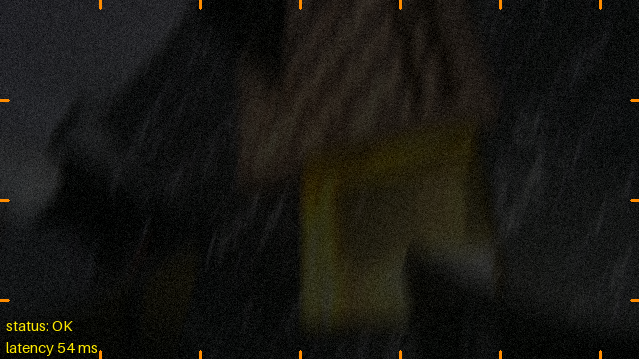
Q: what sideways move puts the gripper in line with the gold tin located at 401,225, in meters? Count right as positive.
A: +0.093
